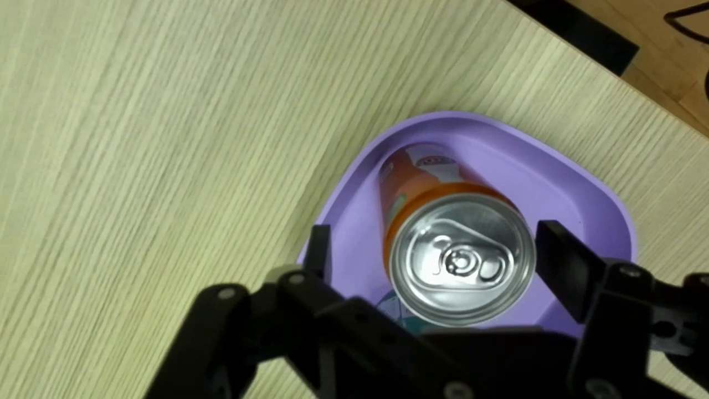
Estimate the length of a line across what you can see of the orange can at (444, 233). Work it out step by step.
Actual size ≈ 5.2 cm
Opposite edges: (383, 237), (529, 229)
Apparent size = sqrt((529 - 383)^2 + (237 - 229)^2) = 146 px
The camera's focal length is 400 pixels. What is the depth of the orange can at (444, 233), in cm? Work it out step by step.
Distance from the camera = focal length * actual size / apparent size = 400 * 5.2 / 146 = 14.2 cm
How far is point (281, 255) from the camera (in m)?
0.27
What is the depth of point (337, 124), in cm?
24.0
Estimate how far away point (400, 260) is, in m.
0.15
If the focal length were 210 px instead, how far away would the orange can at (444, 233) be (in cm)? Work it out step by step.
Distance from the camera = focal length * actual size / apparent size = 210 * 5.2 / 146 = 7.5 cm
